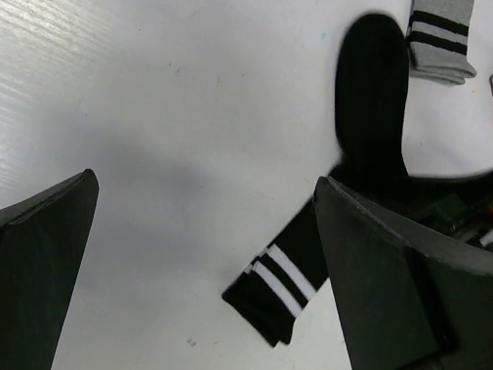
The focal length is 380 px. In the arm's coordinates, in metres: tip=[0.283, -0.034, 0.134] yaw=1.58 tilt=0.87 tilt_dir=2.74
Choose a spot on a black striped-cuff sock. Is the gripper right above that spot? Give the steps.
Black striped-cuff sock: pixel (272, 291)
Going straight down, the gripper lands at: (133, 146)
Offset right in the image ~ 0.119 m
Offset up in the image ~ -0.131 m
Image right, in the arm's axes = (cos(yaw), sin(yaw)) = (cos(1.58), sin(1.58)) = (-0.009, 1.000)
Image up, in the arm's axes = (-sin(yaw), cos(yaw)) = (-1.000, -0.009)
Move = offset right * image right + offset up * image up = 0.119 * (-0.009, 1.000) + (-0.131) * (-1.000, -0.009) = (0.130, 0.120) m
Goal = tip + move = (0.283, -0.034) + (0.130, 0.120) = (0.413, 0.086) m
Distance to move = sqrt(0.130**2 + 0.120**2) = 0.177 m
Lined up (within 0.02 m)? 0.177 >= 0.02, so no
